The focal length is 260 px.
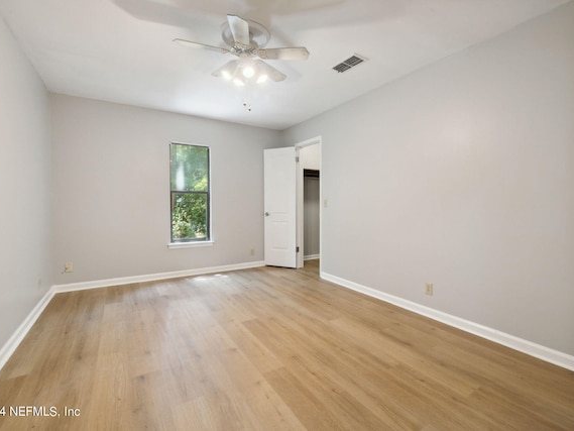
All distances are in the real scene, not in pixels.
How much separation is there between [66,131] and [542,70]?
5.26 meters

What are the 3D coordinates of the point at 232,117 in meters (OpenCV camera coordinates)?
(-0.94, -1.70, 4.60)

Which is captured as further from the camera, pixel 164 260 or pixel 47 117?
pixel 164 260

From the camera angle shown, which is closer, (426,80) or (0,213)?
(0,213)

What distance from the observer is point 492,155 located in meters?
2.29

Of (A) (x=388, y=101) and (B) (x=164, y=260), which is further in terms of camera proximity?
(B) (x=164, y=260)

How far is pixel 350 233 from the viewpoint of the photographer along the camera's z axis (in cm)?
381

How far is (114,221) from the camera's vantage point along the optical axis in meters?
3.97

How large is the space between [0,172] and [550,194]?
13.8 feet

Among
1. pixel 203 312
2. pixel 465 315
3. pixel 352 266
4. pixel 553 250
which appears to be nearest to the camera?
pixel 553 250

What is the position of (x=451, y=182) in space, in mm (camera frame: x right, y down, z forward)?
(1639, -332, 2604)

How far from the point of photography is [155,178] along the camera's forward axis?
167 inches

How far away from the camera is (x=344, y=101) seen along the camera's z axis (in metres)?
3.81

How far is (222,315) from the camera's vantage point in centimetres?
288

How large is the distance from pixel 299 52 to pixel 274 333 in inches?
97.0

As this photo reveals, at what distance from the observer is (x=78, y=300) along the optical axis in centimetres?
337

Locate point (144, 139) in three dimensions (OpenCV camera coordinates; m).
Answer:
(-2.21, -1.18, 4.15)

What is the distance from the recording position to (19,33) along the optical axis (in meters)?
2.35

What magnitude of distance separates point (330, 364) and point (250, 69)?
254 centimetres

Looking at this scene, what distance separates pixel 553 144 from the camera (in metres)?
1.96

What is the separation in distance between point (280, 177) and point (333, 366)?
362cm

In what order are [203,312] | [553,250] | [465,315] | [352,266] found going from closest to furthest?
1. [553,250]
2. [465,315]
3. [203,312]
4. [352,266]

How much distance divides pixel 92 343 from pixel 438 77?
163 inches
